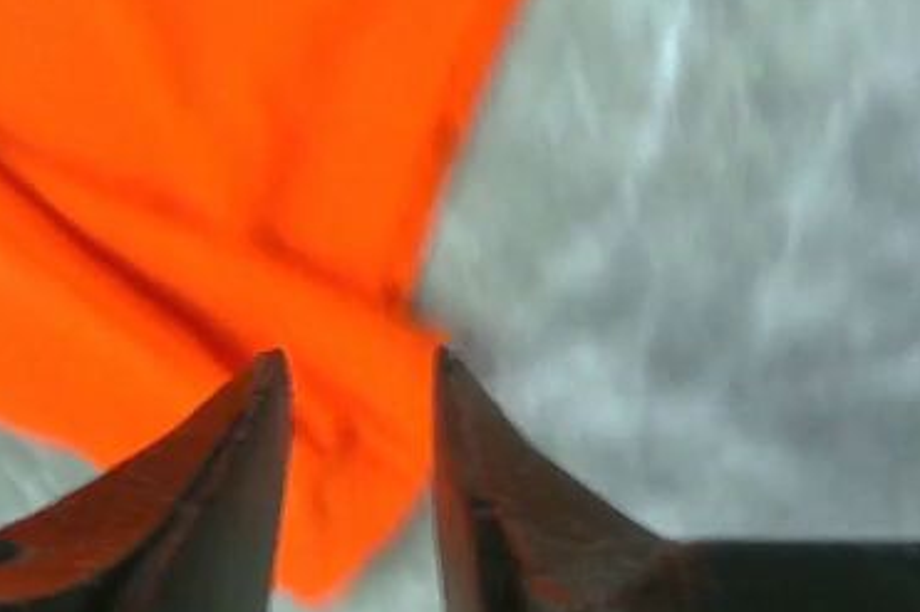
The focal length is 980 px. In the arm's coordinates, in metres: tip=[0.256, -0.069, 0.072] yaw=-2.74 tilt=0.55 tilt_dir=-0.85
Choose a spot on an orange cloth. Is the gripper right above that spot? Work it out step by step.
Orange cloth: pixel (43, 16)
Spot straight below the gripper: (426, 242)
Offset right in the image ≈ -0.081 m
Offset up in the image ≈ 0.045 m
Image right, in the arm's axes = (cos(yaw), sin(yaw)) = (cos(-2.74), sin(-2.74)) = (-0.920, -0.391)
Image up, in the arm's axes = (-sin(yaw), cos(yaw)) = (0.391, -0.920)
Move = offset right · image right + offset up · image up = -0.081 · (-0.920, -0.391) + 0.045 · (0.391, -0.920) = (0.092, -0.010) m
Target = tip + move = (0.256, -0.069) + (0.092, -0.010) = (0.348, -0.079) m
Length of the move = √(0.092² + (-0.010)²) = 0.093 m
Lined up (within 0.02 m)? 0.093 ≥ 0.02, so no
